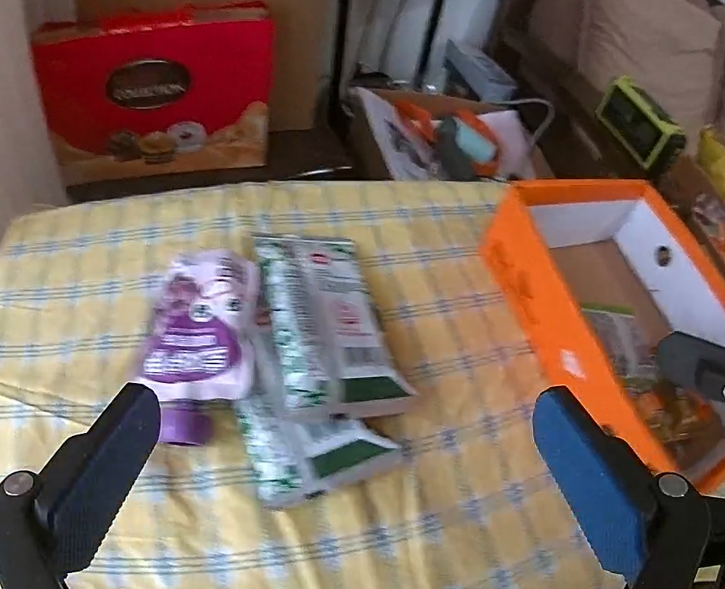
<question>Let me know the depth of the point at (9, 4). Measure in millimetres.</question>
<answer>243 mm</answer>
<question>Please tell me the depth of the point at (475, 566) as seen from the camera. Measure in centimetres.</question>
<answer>21.1 cm</answer>
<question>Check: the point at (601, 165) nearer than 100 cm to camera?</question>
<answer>Yes</answer>
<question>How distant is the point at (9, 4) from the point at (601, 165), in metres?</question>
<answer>0.825 m</answer>
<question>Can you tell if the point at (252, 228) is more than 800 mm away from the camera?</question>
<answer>No</answer>
